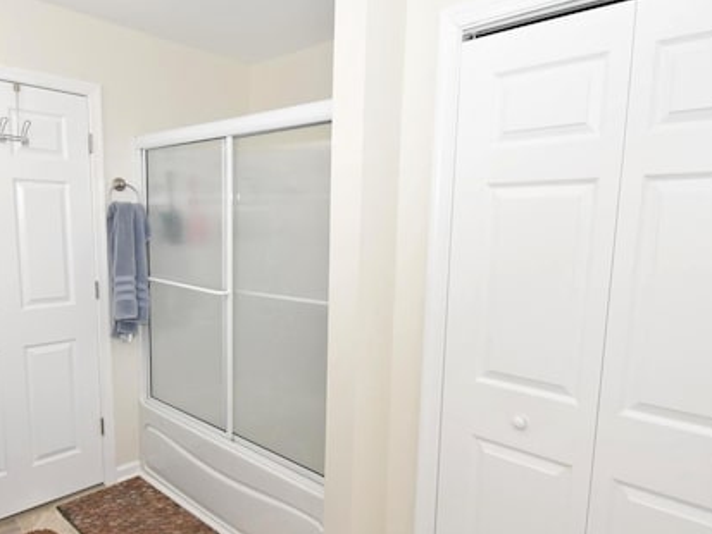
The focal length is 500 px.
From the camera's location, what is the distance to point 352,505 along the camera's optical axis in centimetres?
164

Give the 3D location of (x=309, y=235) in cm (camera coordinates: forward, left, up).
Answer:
(194, 19, 12)

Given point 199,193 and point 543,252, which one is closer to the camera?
point 543,252

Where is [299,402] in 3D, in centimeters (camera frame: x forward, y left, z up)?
(202, 24, -56)

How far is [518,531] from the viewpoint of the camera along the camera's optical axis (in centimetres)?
155

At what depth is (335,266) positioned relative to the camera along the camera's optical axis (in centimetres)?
164

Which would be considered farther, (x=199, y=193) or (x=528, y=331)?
(x=199, y=193)

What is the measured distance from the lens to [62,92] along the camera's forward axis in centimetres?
234

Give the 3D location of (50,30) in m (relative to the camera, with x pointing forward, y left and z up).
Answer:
(2.30, 1.46, 1.13)

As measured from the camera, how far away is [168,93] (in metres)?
2.80

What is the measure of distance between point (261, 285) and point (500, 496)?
120 cm

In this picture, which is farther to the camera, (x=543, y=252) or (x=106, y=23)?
(x=106, y=23)

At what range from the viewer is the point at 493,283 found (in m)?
1.56

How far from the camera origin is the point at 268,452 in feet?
6.95

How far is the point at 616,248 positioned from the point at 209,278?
1674 millimetres

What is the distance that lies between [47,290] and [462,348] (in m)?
2.00

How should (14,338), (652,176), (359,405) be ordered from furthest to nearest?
1. (14,338)
2. (359,405)
3. (652,176)

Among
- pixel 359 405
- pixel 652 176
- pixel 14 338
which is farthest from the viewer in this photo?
pixel 14 338

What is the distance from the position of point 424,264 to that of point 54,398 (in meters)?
2.03

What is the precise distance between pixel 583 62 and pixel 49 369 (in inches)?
101

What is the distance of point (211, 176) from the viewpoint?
2.30 m

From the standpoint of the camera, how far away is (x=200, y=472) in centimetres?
234

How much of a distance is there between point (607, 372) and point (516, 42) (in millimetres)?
937
